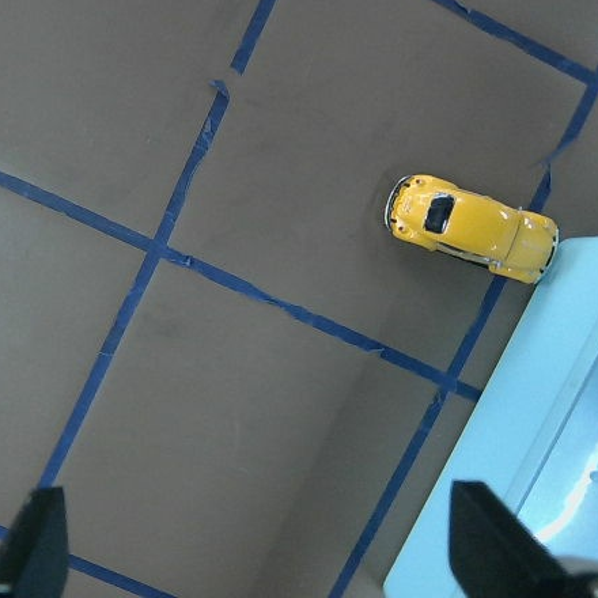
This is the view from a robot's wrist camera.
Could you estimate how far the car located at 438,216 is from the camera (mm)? around 417 millimeters
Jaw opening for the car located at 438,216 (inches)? around 1.7 inches
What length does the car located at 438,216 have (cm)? around 11.6 centimeters
